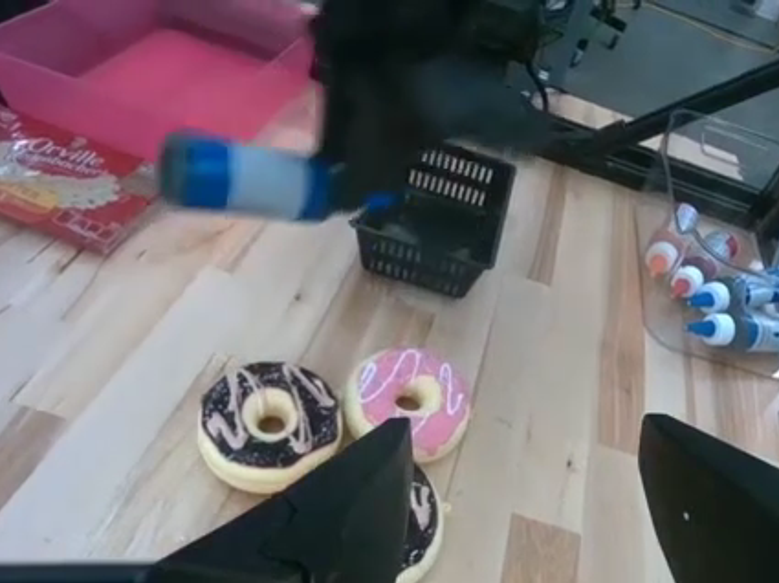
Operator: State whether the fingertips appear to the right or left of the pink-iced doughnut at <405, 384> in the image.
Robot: Right
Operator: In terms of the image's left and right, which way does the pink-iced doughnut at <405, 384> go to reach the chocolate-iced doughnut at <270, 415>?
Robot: Left
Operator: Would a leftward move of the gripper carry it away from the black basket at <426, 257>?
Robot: No
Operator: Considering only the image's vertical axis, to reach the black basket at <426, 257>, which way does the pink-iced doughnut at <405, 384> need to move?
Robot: Up
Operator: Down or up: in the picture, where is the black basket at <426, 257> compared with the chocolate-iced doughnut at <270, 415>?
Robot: Up
